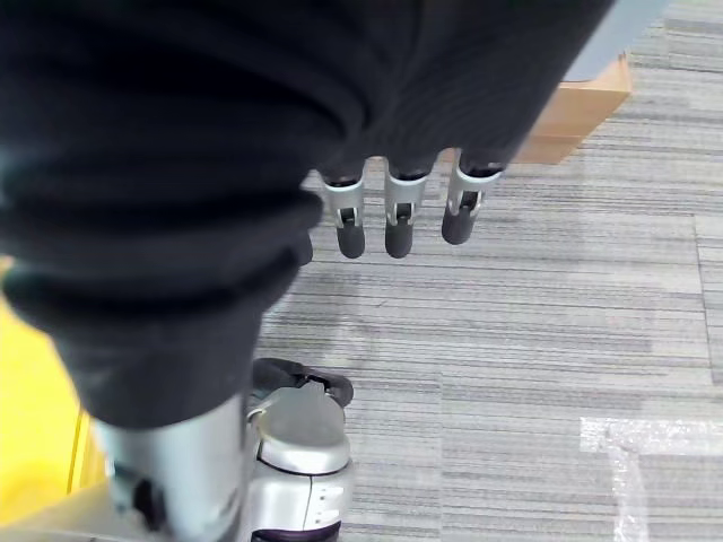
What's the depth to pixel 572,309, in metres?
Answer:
0.590m
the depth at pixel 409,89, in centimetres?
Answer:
7.5cm
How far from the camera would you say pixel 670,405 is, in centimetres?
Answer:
55.5cm
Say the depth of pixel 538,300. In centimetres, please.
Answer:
59.6cm
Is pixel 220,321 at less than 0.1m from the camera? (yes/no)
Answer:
Yes
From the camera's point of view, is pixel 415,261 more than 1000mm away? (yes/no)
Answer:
No
